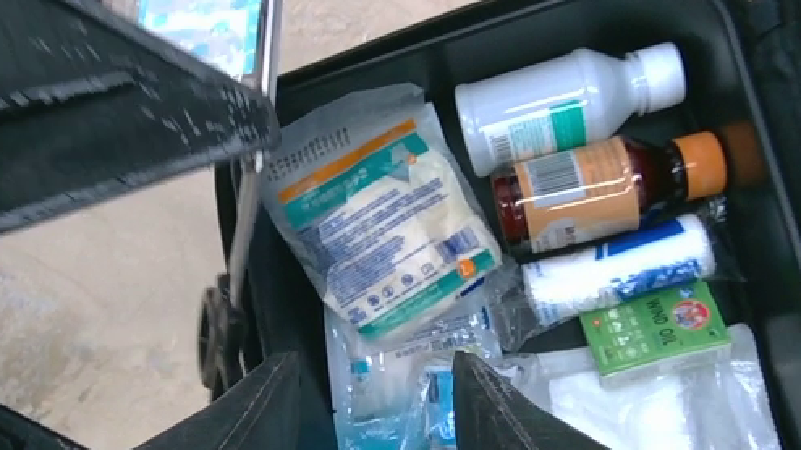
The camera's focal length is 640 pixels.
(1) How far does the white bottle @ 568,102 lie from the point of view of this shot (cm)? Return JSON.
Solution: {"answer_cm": 28.3}
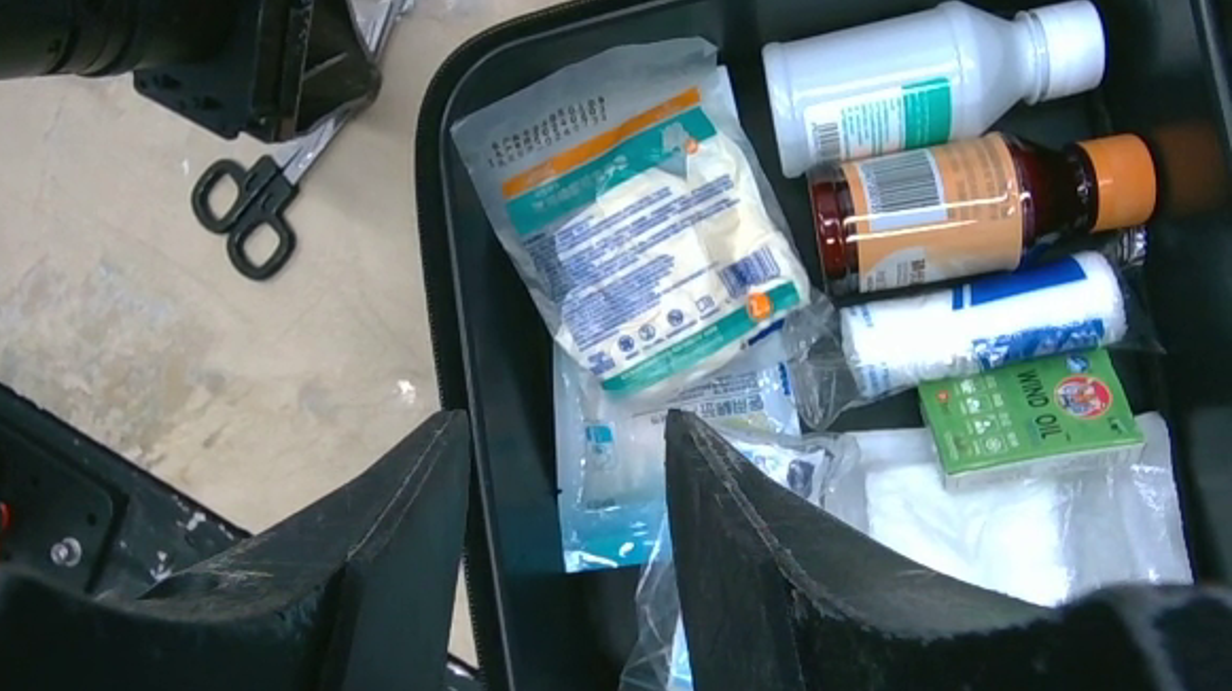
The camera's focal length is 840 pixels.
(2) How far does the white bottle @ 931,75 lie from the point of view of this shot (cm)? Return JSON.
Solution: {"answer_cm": 25.5}
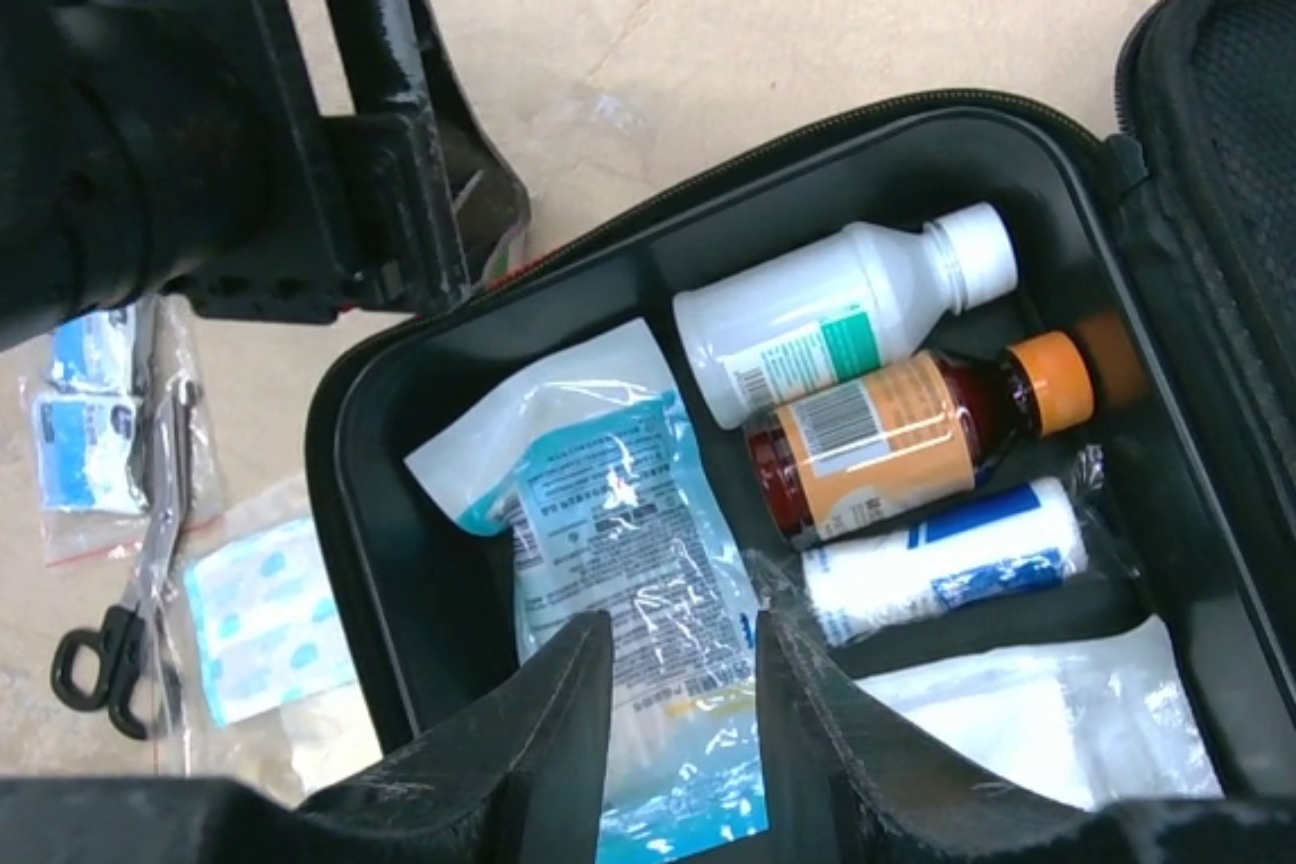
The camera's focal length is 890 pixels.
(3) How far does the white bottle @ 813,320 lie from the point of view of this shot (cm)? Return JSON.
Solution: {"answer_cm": 25.9}
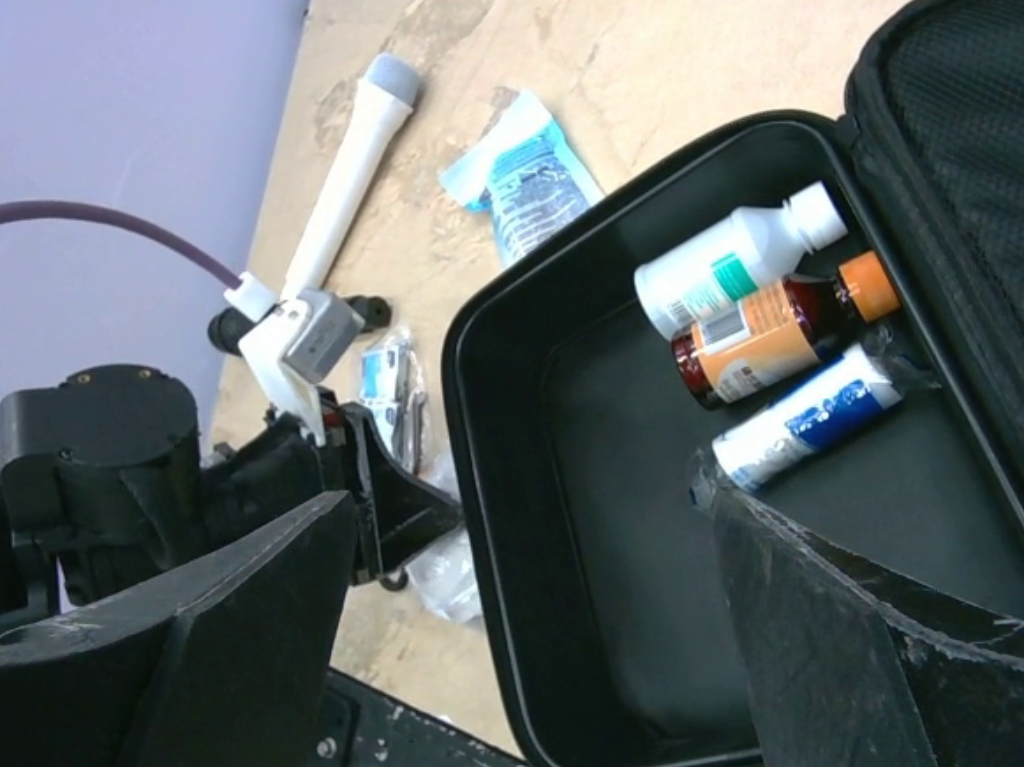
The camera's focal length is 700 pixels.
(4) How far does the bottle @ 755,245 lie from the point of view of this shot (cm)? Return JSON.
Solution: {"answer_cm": 32.5}
